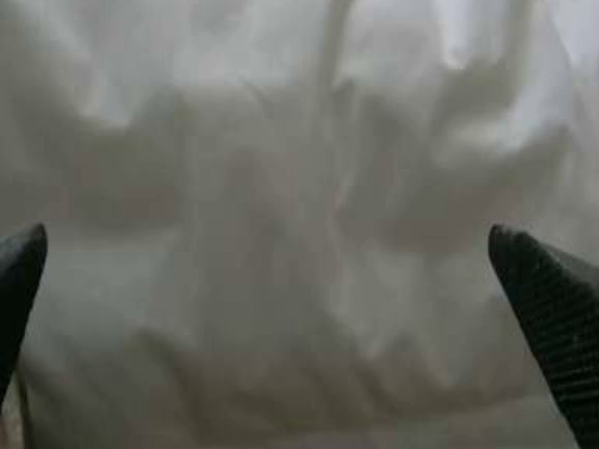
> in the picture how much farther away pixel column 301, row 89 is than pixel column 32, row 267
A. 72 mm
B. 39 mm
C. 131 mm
C. 131 mm
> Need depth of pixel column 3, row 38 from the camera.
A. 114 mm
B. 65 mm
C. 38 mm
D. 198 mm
D. 198 mm
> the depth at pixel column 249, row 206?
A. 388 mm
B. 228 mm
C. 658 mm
B. 228 mm
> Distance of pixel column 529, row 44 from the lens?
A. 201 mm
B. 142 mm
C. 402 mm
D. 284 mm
D. 284 mm
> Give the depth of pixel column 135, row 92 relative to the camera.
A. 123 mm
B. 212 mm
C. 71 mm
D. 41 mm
B. 212 mm
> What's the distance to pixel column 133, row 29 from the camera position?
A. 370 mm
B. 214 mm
B. 214 mm
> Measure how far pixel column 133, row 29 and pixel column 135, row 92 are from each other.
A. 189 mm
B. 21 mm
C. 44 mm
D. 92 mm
B. 21 mm
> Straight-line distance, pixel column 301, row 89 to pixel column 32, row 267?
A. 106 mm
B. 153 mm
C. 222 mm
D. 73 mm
B. 153 mm
